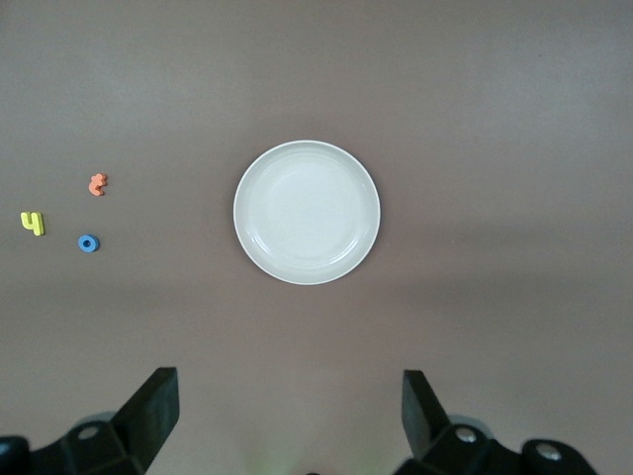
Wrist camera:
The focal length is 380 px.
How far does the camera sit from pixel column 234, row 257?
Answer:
Its depth is about 56.1 centimeters.
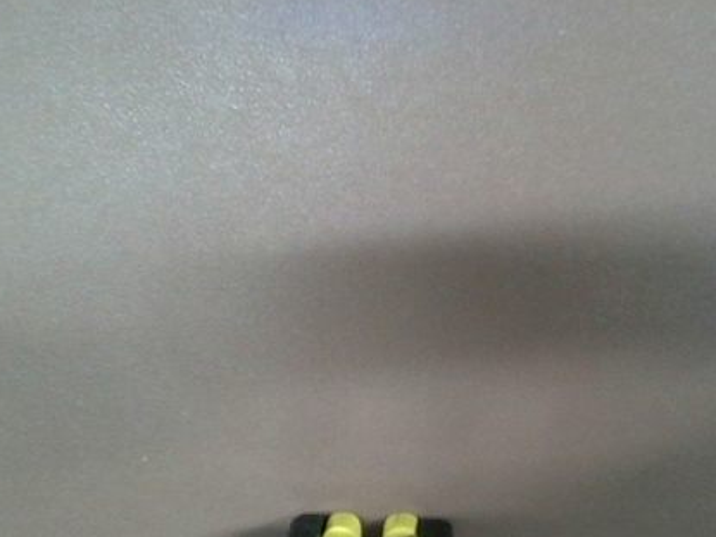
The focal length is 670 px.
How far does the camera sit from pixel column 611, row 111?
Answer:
Its depth is about 13.8 centimeters.
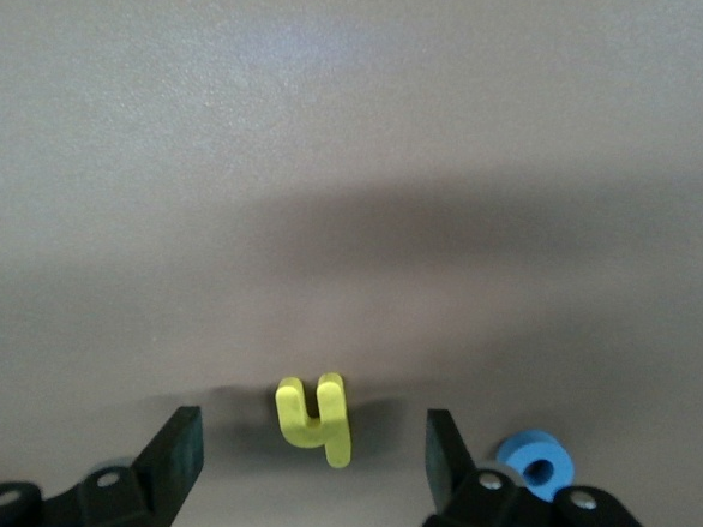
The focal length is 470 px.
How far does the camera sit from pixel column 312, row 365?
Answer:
Its depth is about 16.5 centimeters.
